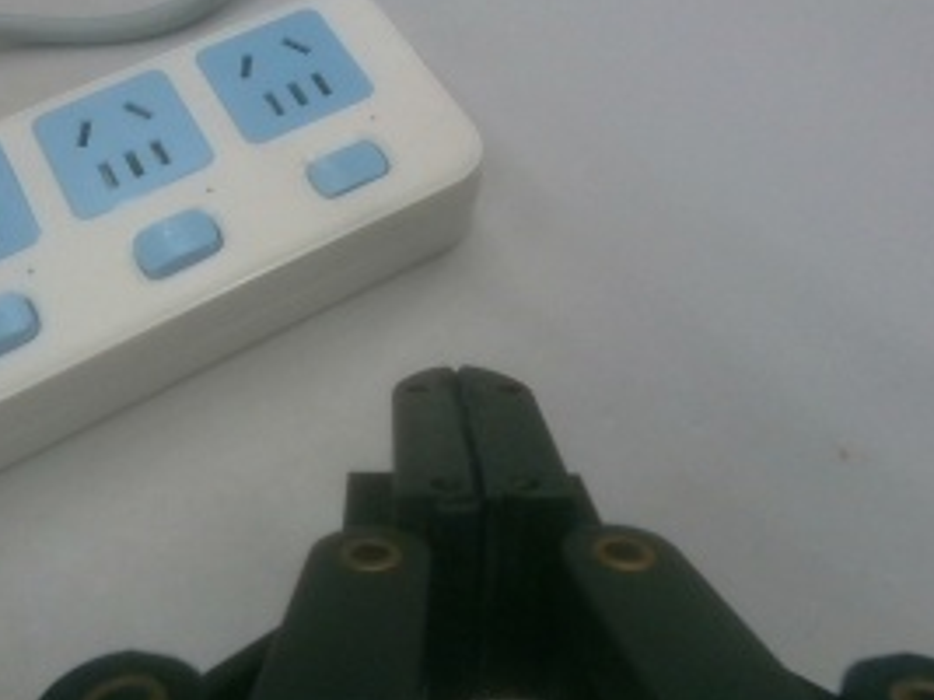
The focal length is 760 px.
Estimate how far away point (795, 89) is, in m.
0.223
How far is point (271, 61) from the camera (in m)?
0.187
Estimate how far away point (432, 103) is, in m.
0.183
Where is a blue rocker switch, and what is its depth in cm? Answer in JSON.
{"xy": [180, 243], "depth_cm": 16.3}
